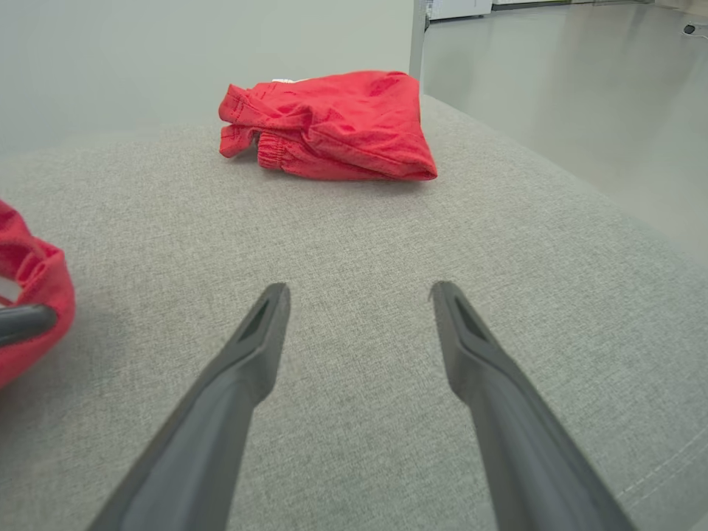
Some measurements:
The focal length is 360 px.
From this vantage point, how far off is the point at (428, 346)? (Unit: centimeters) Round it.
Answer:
Looks like 18 centimeters.
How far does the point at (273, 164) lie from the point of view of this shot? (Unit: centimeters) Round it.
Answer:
The camera is 26 centimeters from the point at (273, 164).
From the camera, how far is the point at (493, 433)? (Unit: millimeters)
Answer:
Close to 69 millimeters.
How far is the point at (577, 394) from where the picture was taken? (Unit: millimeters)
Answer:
163 millimeters or so.
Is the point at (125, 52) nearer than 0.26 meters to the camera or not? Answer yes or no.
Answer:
No
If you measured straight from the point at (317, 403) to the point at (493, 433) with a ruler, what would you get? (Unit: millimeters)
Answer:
Somewhere around 105 millimeters.
